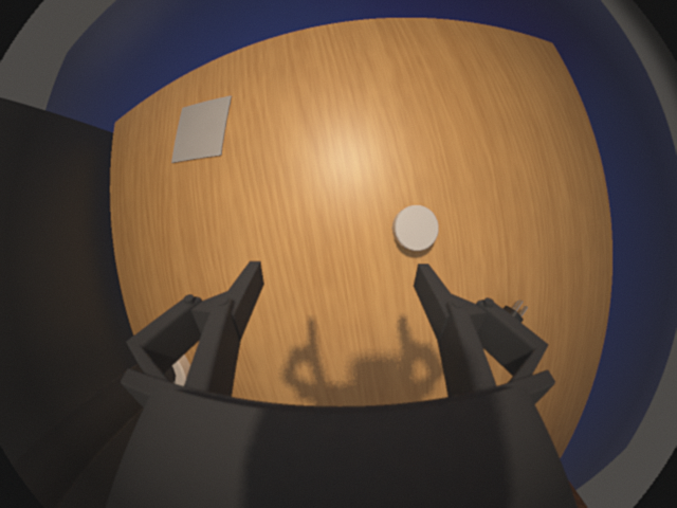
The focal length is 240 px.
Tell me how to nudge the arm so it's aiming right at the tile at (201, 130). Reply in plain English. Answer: Slide 0.179 m left and 0.089 m up.
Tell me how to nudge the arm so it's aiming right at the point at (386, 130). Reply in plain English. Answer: Slide 0.054 m right and 0.072 m up.
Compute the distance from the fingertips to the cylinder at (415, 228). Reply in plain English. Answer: approx 0.136 m
